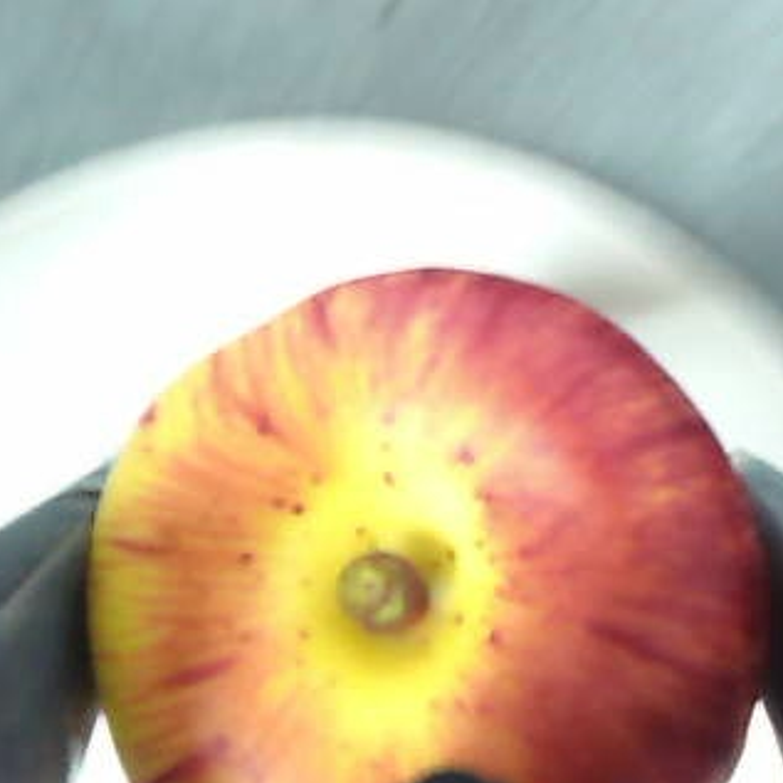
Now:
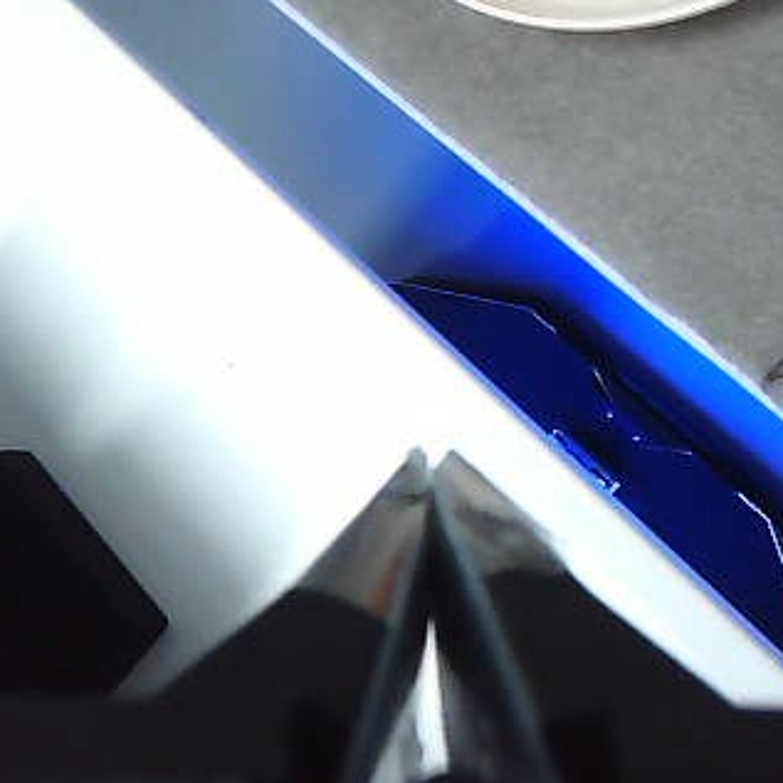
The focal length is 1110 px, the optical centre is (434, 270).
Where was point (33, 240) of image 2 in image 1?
out of view
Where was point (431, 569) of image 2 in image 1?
on the gripper
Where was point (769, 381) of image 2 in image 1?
out of view
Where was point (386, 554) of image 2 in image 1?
on the gripper
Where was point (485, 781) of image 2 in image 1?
on the gripper
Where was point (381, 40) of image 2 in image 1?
out of view
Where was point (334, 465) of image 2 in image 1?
out of view
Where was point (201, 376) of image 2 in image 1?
out of view
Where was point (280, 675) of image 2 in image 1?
on the gripper
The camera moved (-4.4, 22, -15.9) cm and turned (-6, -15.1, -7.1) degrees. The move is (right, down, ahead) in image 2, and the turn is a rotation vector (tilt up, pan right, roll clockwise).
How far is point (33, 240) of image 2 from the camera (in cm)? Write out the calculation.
Match in image 1: out of view, so can't triangulate
Estimated depth: about 40.6 cm
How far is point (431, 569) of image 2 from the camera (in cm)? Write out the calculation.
Match in image 1: it moves with the camera, so can't triangulate
Estimated depth: about 11.4 cm
